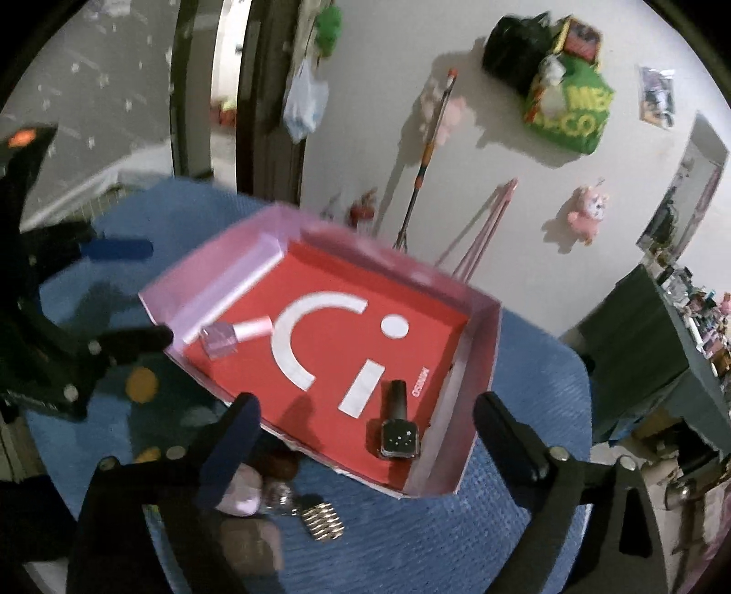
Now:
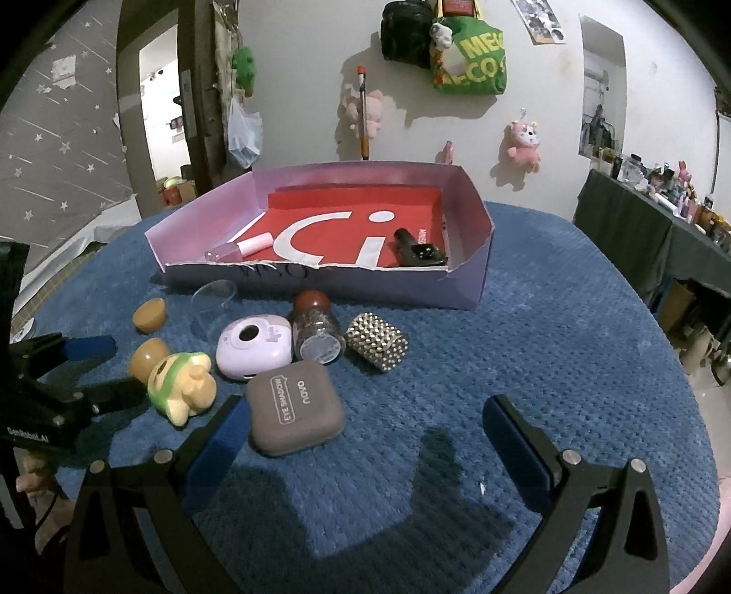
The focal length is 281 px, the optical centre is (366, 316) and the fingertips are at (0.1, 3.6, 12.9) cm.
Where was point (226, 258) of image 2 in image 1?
[219, 355]
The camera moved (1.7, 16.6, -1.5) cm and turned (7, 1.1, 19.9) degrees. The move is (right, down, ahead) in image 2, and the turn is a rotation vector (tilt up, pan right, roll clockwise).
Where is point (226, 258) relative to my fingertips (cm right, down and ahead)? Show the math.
In image 1: (219, 355)
Lens distortion: too large to triangulate
Estimated depth ≈ 25.2 cm
Right of the camera ≈ -14.0 cm
Down from the camera ≈ -5.9 cm
Offset = (right, down, depth) − fingertips = (-14.0, -5.9, 25.2) − (0.1, 3.6, 12.9) = (-14.1, -9.5, 12.3) cm
Between the fingers? no
